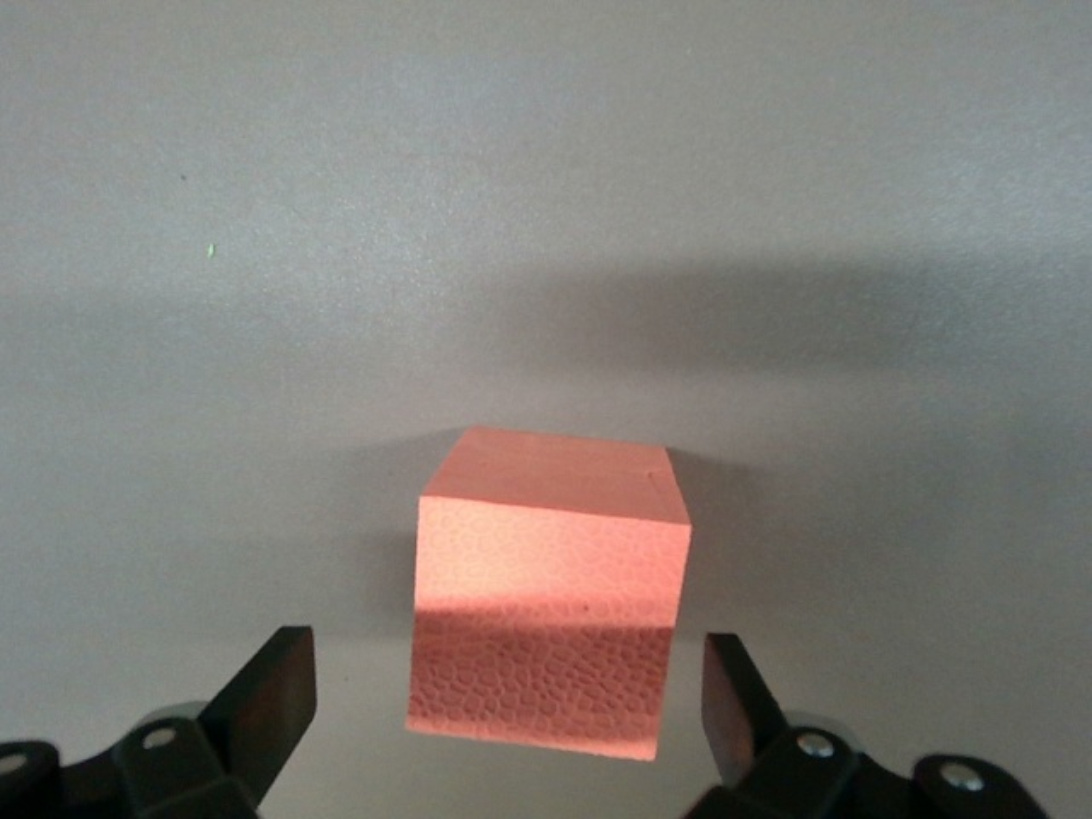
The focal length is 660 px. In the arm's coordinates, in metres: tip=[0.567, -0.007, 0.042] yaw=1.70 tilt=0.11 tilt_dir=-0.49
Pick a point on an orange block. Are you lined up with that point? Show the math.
Orange block: at (551, 591)
Where the gripper would land: (509, 666)
Error right in the image ≈ 0.012 m
Error up in the image ≈ 0.027 m
Image right, in the arm's axes = (cos(yaw), sin(yaw)) = (cos(1.70), sin(1.70)) = (-0.129, 0.992)
Image up, in the arm's axes = (-sin(yaw), cos(yaw)) = (-0.992, -0.129)
Move = error right * image right + error up * image up = 0.012 * (-0.129, 0.992) + 0.027 * (-0.992, -0.129) = (-0.028, 0.008) m
New position = tip + move = (0.567, -0.007) + (-0.028, 0.008) = (0.539, 0.001) m
Distance to move = sqrt((-0.028)^2 + 0.008^2) = 0.029 m
Lined up (within 0.02 m)? 0.029 >= 0.02, so no
